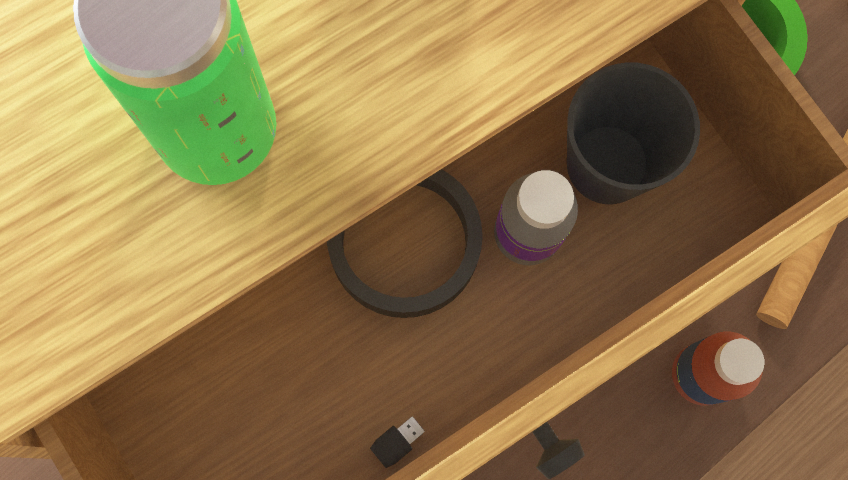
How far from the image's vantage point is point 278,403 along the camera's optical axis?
2.175 feet

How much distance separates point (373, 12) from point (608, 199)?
19.8 centimetres

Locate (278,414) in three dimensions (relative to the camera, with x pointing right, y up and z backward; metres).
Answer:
(-0.087, -0.105, -0.662)

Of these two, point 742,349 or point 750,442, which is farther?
point 750,442

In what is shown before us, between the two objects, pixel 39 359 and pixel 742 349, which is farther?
pixel 742 349

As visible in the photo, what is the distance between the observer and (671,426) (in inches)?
32.54

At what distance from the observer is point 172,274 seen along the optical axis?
52.9cm

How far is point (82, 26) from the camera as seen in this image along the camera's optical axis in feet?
1.30

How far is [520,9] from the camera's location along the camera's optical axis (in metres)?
0.56

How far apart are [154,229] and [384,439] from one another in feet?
0.66

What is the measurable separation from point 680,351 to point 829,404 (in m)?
0.77

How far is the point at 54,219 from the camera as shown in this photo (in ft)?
1.75

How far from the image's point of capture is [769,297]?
82.9 centimetres

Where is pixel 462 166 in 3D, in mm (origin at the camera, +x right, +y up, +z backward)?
(24, 46, -696)

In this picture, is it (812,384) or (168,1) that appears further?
(812,384)

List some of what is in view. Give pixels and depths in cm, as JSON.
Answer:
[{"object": "cup", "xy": [629, 132], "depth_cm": 69.7}]

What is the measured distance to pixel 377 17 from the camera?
559mm

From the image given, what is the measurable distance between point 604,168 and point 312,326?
0.681 ft
